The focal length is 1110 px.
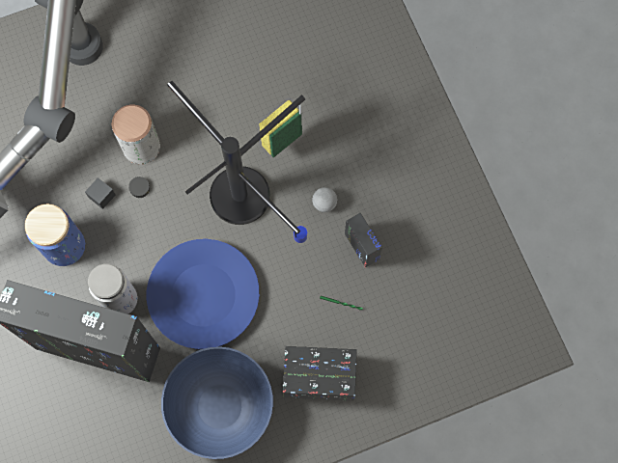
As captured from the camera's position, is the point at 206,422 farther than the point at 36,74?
No

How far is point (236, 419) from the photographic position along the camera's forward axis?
1.820 meters

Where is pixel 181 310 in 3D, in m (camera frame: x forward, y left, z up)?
(1.869, 0.216, -0.133)

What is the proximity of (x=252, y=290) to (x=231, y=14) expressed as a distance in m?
0.522

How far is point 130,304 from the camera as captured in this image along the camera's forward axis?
1.834 metres

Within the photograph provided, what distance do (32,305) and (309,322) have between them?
0.483 meters

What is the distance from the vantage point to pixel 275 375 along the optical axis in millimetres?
1843

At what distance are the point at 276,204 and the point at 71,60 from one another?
1.481 feet

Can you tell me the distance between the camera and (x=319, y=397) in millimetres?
1813

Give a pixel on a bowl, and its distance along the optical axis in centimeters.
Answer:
[216, 402], 182.7 centimeters

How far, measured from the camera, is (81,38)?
1927mm

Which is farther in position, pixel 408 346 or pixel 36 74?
pixel 36 74

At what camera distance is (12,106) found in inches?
77.67

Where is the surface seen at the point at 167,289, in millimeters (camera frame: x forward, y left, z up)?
(1875, 240, -99)

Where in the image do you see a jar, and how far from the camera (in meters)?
(112, 288), 1.737 meters

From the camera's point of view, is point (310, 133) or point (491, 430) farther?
point (491, 430)

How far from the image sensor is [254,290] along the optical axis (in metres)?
1.864

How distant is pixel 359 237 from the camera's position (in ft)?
5.974

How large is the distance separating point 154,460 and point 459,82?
55.34 inches
